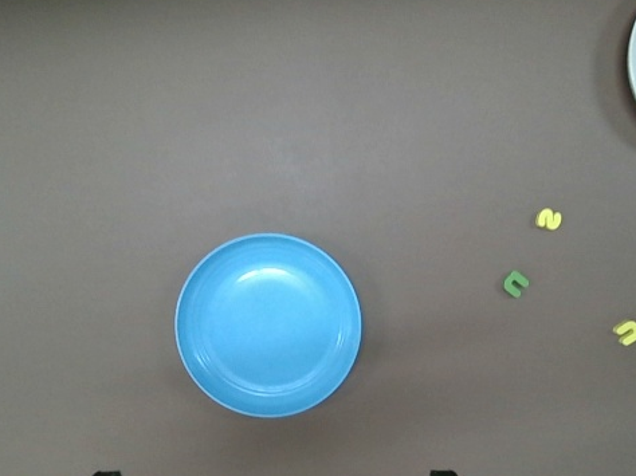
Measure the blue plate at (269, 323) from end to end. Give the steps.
Real size ≈ 19.6 cm
Opposite edges: (176, 325), (360, 325)
Size in the image = 360 - 176 = 184 px
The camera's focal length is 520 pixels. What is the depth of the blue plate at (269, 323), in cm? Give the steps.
Depth = focal length · real size / size in the image = 520 · 19.6 / 184 = 55.4 cm
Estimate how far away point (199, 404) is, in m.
0.581
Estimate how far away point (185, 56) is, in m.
0.549
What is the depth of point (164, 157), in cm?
55.8
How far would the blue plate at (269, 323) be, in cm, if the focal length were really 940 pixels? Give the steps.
Depth = focal length · real size / size in the image = 940 · 19.6 / 184 = 100.1 cm
